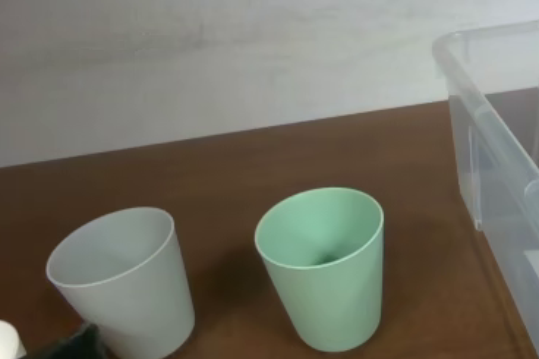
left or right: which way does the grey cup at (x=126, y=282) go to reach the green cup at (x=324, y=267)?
Right.

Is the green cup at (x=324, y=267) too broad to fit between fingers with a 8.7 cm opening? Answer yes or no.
No.

